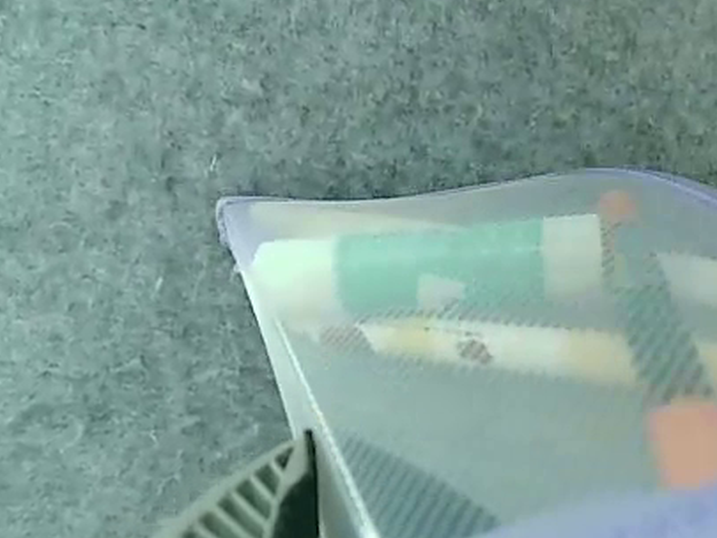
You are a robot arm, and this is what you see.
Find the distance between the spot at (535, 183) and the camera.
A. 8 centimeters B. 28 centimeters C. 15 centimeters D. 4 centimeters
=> B
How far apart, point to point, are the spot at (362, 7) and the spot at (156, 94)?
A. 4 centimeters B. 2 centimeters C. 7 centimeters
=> C
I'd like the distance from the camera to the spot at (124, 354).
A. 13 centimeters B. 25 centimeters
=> B
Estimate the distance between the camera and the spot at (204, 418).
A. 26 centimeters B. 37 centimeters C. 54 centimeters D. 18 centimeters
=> A
